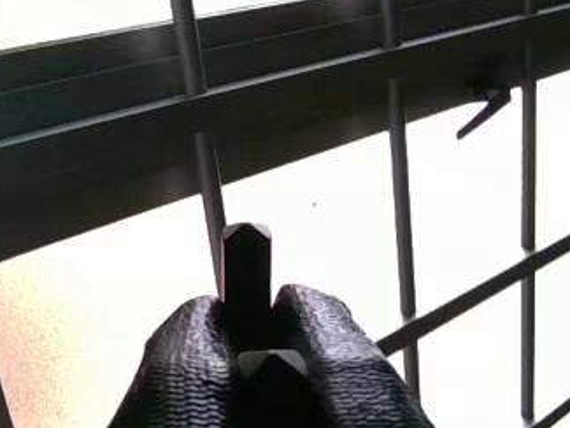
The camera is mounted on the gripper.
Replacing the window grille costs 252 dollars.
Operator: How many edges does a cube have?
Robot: Twelve edges
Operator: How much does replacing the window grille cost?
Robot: Replacing the window grille costs 252 dollars.
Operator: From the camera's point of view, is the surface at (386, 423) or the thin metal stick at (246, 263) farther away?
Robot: The thin metal stick at (246, 263)
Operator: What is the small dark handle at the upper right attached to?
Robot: The dark window frame
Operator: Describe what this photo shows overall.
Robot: The camera looks past two dark, textured gripper fingers toward a window with dark bars across it. Very bright light comes through the panes, so almost nothing outside can be made out. A dark frame crosses the upper part of the view, and there is a pinkish-orange patch at the lower left.
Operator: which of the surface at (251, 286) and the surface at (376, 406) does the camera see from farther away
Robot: The surface at (251, 286)
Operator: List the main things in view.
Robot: Gripper fingers, window bars, window frame, small dark handle
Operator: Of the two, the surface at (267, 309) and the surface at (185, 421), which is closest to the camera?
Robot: The surface at (185, 421)
